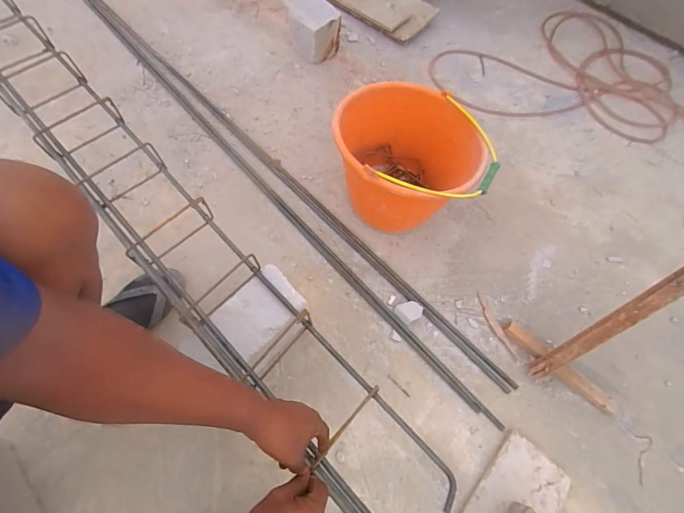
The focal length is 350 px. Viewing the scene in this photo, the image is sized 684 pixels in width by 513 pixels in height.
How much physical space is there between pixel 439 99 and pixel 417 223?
26.3cm

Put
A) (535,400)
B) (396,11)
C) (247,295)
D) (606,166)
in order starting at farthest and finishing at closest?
(396,11) → (606,166) → (535,400) → (247,295)

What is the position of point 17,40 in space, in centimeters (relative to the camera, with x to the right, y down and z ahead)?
(-103.4, -68.9, 112.0)

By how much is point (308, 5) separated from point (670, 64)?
1275mm

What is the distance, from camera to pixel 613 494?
2.115 feet

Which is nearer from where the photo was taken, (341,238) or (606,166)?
(341,238)

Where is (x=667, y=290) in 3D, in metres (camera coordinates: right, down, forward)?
(0.531, 0.055, 0.573)

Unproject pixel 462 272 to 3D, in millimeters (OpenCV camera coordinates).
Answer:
(284, 39, 828)

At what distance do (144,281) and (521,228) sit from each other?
886 millimetres

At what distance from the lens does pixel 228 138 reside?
0.97 metres

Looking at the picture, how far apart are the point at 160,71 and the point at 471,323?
116.7cm

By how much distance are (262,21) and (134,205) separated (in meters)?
0.84

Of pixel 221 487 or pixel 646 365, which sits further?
pixel 646 365

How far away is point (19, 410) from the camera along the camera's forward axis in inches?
24.49

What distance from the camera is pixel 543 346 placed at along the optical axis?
754mm

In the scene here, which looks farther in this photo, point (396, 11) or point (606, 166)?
point (396, 11)

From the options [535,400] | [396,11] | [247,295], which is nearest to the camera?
[247,295]

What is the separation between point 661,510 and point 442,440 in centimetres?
40.5

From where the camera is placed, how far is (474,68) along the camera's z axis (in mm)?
1143

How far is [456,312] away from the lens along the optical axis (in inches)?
30.86

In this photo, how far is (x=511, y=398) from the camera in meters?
0.71

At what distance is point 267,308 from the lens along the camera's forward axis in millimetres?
607

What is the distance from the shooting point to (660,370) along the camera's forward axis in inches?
29.85
